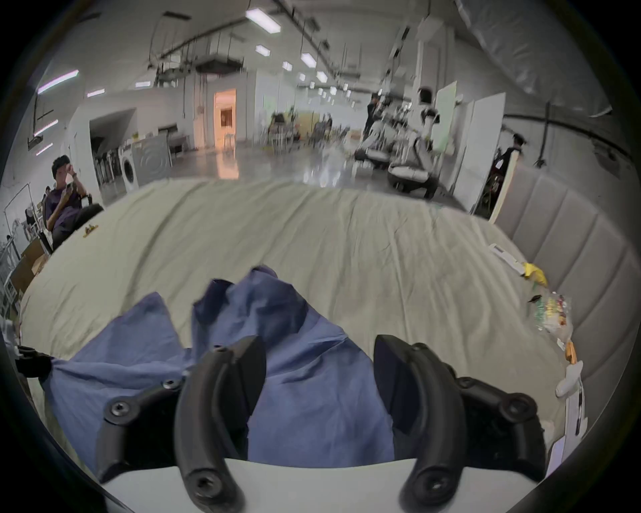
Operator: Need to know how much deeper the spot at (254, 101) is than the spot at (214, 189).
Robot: About 403.9 cm
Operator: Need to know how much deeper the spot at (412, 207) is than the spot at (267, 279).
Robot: About 31.0 cm
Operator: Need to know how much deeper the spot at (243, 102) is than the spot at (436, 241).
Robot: About 420.3 cm
